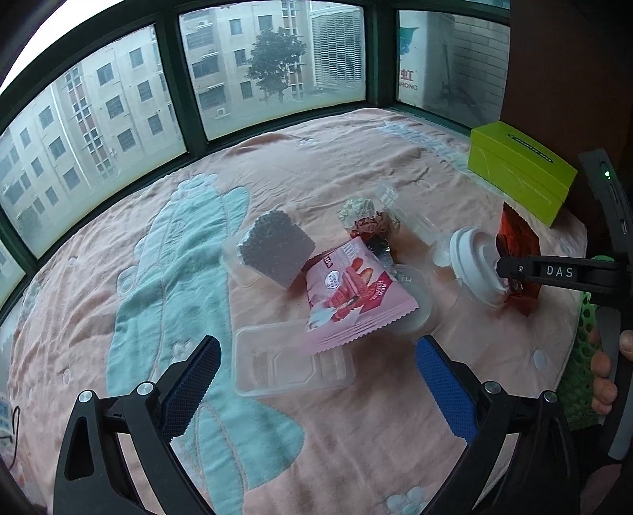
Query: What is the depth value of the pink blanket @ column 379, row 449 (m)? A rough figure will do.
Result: That's 0.14 m.
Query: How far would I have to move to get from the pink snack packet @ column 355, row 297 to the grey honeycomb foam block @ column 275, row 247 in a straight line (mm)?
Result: My estimate is 97 mm.
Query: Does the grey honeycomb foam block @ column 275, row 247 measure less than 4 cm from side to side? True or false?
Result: False.
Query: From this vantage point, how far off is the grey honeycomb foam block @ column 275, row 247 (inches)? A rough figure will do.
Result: About 9 in.
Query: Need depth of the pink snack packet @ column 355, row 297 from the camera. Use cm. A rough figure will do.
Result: Roughly 16 cm from the viewpoint.
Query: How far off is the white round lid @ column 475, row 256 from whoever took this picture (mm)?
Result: Estimated at 191 mm.
